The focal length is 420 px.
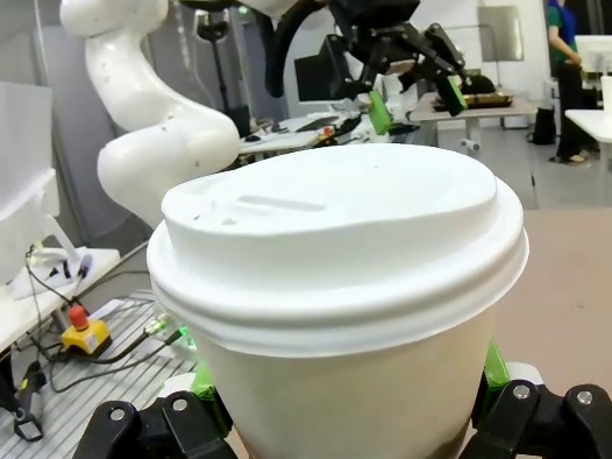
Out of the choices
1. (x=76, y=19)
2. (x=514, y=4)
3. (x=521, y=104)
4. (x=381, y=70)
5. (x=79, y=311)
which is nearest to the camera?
(x=381, y=70)

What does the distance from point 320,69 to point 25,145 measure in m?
2.40

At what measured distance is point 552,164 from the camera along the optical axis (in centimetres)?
357.1

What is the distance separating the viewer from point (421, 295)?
6.4 centimetres

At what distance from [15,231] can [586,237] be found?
102.6cm

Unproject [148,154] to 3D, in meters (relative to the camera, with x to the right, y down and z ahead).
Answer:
(-0.238, -0.112, 0.604)

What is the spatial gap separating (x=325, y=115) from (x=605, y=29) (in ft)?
15.50

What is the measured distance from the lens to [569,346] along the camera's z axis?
377 millimetres

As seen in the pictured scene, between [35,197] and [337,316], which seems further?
[35,197]

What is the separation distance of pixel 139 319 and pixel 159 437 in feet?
2.85

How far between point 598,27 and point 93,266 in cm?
644.7

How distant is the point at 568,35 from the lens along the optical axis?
3177mm

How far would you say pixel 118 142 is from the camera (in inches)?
23.20

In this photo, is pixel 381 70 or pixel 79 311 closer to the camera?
pixel 381 70

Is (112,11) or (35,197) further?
(35,197)

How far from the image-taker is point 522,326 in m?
0.43

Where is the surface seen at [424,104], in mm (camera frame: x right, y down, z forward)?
(665, -708, 2272)

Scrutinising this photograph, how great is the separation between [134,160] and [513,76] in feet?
19.58

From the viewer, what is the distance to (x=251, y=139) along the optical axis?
2.43 m

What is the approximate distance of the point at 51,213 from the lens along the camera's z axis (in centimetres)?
97.9

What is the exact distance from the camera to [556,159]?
3.72 m

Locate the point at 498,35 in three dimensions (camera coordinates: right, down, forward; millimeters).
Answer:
(2672, -2710, 5086)

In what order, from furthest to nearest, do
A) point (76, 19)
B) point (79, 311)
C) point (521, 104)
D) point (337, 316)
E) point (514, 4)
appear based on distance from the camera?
point (514, 4) > point (521, 104) > point (79, 311) > point (76, 19) > point (337, 316)
